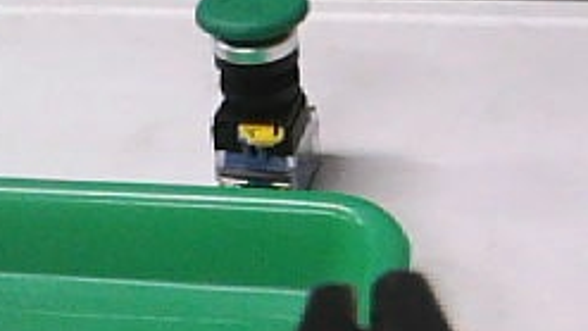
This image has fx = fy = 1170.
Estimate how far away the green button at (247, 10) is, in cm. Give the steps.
True span ≈ 3.6 cm
Edge pixels: (198, 10), (308, 10)
Span in pixels = 308 − 198 = 110 px
Distance from the camera = focal length × true span ÷ span in pixels = 1170 × 3.6 ÷ 110 = 38.3 cm
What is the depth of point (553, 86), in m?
0.48
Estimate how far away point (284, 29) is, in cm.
38.5
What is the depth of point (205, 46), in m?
0.53
